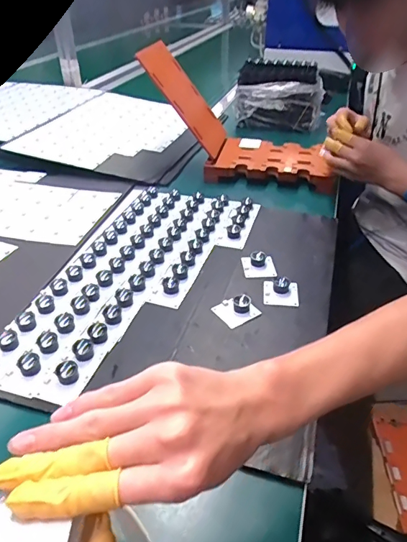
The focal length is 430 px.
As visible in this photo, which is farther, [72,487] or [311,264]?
[311,264]

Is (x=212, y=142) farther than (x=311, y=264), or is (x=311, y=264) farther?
(x=212, y=142)

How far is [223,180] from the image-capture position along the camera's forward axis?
85.2cm

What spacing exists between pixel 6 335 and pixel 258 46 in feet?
4.93

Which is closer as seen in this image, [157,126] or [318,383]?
[318,383]

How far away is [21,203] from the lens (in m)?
0.78

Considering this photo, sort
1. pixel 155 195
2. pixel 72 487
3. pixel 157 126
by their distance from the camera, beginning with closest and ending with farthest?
pixel 72 487, pixel 155 195, pixel 157 126

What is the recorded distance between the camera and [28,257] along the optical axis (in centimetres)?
64.5

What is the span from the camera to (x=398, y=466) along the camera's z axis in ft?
2.99

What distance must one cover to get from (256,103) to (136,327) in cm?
75.0

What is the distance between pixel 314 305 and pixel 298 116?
2.178 feet

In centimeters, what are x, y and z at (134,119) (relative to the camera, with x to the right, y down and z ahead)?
(-17.4, -37.9, 108.8)

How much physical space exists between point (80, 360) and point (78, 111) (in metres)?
0.85

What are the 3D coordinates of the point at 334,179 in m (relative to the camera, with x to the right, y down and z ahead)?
(0.241, -0.170, 0.803)

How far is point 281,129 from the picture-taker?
1094mm

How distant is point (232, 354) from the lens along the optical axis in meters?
0.48

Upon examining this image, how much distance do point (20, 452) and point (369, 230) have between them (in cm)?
85.7

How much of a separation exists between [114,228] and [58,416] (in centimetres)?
46.0

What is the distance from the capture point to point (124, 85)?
1.25 metres

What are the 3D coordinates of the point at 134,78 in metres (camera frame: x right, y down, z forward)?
(-0.195, -0.546, 1.233)

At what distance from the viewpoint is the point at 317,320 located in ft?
1.75

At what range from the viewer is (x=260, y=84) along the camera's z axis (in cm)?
105.9

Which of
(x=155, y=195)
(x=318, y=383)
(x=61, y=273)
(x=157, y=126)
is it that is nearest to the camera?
(x=318, y=383)
